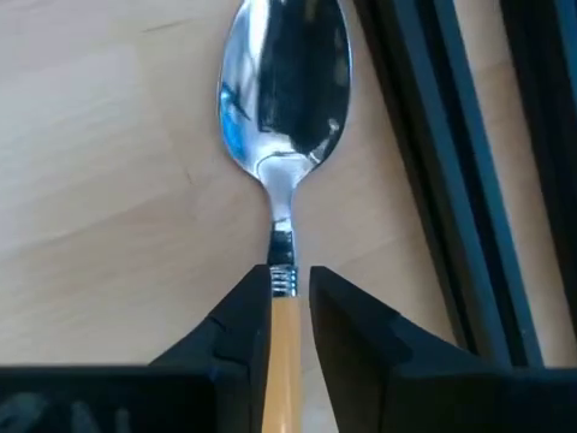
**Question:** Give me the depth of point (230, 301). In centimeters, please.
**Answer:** 8 centimetres

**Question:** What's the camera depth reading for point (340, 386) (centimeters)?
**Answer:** 8 centimetres

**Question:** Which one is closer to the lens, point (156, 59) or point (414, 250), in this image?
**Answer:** Point (156, 59)

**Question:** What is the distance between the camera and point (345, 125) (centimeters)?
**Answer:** 14 centimetres

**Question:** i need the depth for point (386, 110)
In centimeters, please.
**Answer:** 15 centimetres

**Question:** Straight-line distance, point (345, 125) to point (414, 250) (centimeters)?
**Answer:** 6 centimetres

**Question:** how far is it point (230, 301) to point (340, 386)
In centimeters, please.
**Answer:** 3 centimetres

